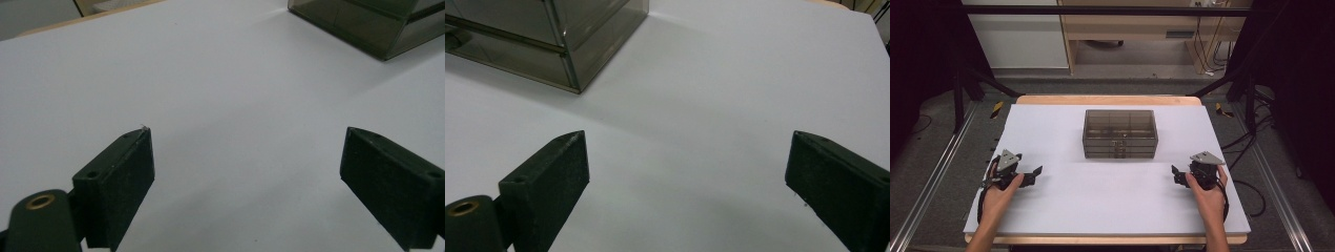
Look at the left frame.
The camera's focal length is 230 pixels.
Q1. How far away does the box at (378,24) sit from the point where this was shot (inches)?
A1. 7.4in

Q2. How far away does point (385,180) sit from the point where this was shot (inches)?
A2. 2.9in

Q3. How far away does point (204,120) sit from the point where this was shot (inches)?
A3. 6.6in

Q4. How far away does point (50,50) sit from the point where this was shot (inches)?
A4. 9.9in

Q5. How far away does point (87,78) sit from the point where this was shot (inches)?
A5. 8.3in

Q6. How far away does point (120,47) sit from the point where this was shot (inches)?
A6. 9.6in

